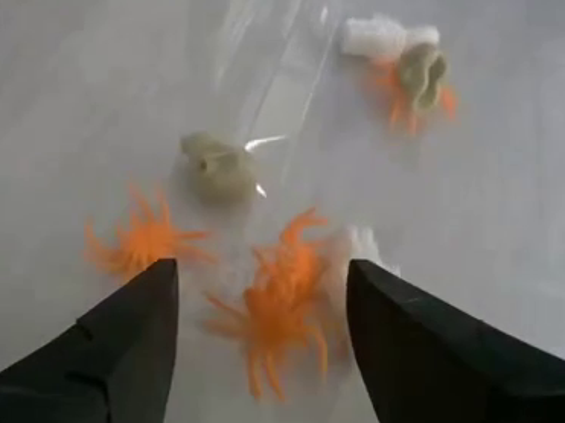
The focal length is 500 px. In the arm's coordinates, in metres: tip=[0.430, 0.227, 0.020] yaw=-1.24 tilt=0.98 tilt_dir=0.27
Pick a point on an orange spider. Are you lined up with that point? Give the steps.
Orange spider: at (154, 242)
Spot straight below the gripper: (264, 318)
Error right in the image: about -0.028 m
Error up in the image: about 0.020 m
Image right, in the arm's axes = (cos(yaw), sin(yaw)) = (cos(-1.24), sin(-1.24)) = (0.325, -0.946)
Image up, in the arm's axes = (-sin(yaw), cos(yaw)) = (0.946, 0.325)
Move = error right * image right + error up * image up = -0.028 * (0.325, -0.946) + 0.020 * (0.946, 0.325) = (0.010, 0.033) m
Goal = tip + move = (0.430, 0.227) + (0.010, 0.033) = (0.440, 0.260) m
Length of the move = sqrt(0.010^2 + 0.033^2) = 0.034 m
Lined up (within 0.02 m)? 0.034 >= 0.02, so no
